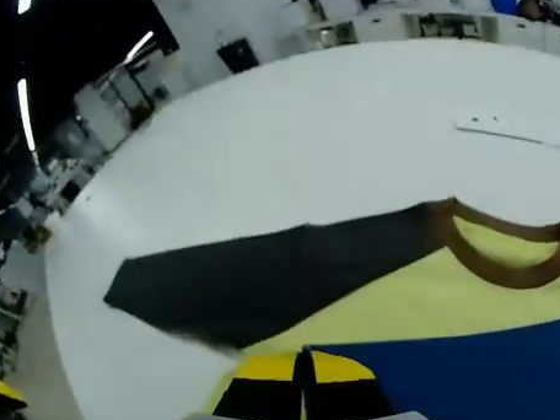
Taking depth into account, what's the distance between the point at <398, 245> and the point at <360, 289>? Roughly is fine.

50 mm

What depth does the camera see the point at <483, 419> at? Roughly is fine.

80 mm

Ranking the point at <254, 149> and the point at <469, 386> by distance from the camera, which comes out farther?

the point at <254, 149>

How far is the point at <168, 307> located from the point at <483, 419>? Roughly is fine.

310 mm

